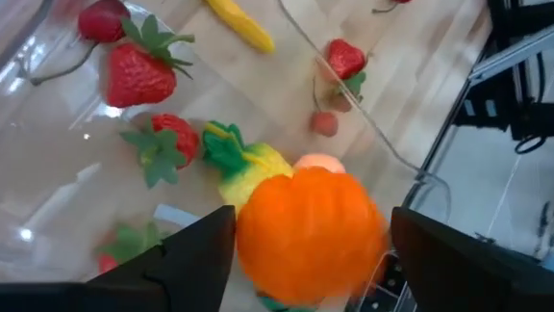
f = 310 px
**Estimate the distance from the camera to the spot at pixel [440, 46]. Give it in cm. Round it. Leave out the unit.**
39

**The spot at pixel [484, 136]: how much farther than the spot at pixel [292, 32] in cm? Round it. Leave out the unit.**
234

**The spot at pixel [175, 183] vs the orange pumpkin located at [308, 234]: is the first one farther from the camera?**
yes

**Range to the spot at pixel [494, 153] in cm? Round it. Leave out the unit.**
279

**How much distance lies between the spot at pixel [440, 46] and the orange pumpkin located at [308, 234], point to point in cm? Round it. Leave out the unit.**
40

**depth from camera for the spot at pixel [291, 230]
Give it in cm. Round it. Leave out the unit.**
9

